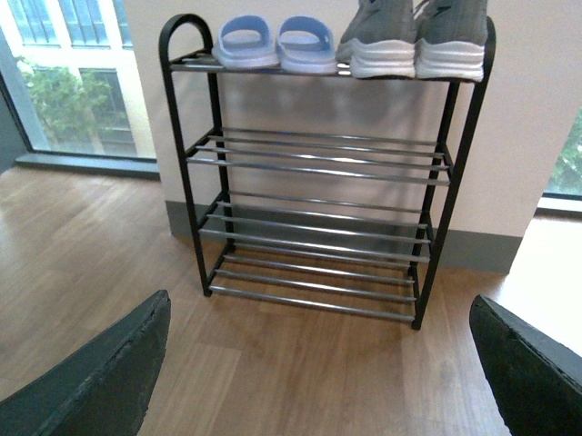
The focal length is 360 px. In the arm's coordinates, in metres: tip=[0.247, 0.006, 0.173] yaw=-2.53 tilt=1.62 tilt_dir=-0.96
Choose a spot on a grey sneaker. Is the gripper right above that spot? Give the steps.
Grey sneaker: at (376, 44)
Spot straight below the gripper: below the picture
Gap right in the picture ≈ 0.102 m
Gap up in the picture ≈ 0.435 m
Picture right, in the arm's axes = (cos(yaw), sin(yaw)) = (cos(-2.53), sin(-2.53)) = (-0.819, -0.574)
Picture up, in the arm's axes = (-sin(yaw), cos(yaw)) = (0.574, -0.819)
Move = gap right × picture right + gap up × picture up = 0.102 × (-0.819, -0.574) + 0.435 × (0.574, -0.819) = (0.166, -0.415) m
Target = tip + move = (0.247, 0.006) + (0.166, -0.415) = (0.413, -0.409) m
Distance to move = √(0.166² + (-0.415)²) = 0.447 m
Lined up (within 0.02 m)? 0.447 ≥ 0.02, so no
